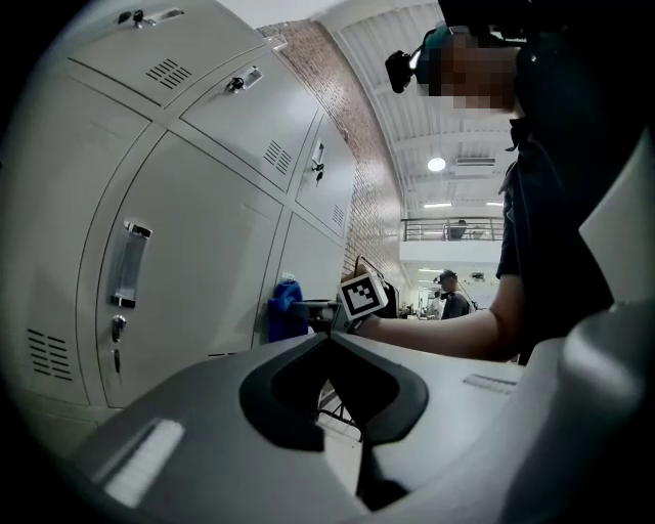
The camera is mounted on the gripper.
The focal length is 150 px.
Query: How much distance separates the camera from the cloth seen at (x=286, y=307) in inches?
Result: 11.2
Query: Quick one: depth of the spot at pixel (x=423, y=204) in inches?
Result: 197.8
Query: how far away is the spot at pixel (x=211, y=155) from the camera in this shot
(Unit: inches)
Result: 7.5
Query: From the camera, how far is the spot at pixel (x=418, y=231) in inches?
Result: 195.9
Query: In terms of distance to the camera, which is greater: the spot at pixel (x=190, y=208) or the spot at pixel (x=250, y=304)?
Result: spot at pixel (x=250, y=304)
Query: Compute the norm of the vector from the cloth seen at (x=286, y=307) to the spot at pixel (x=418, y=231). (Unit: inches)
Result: 229.6
